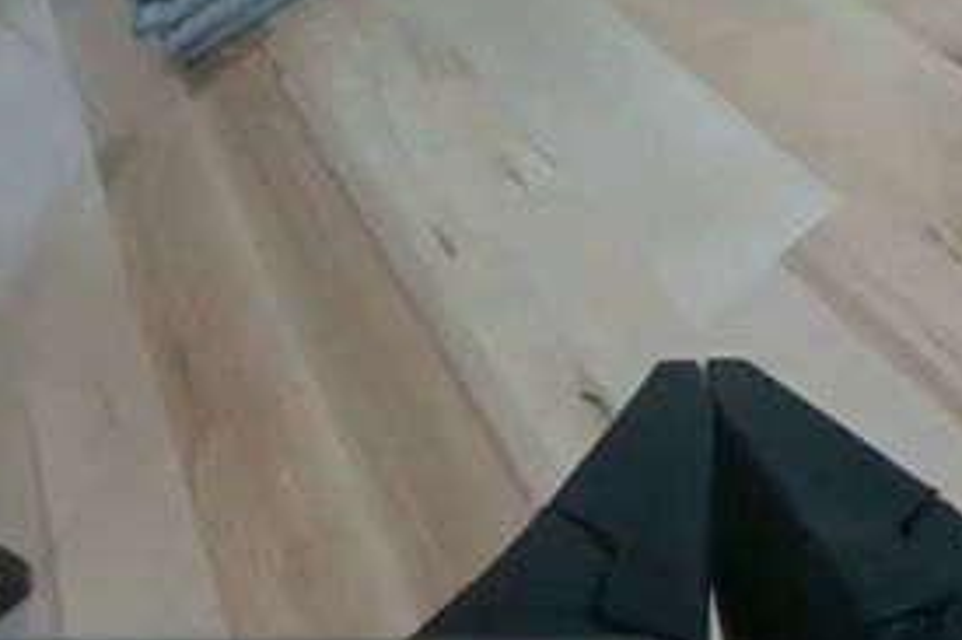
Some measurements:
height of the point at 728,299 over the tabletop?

About 0.0 cm.

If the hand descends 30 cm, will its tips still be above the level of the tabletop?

Nope.

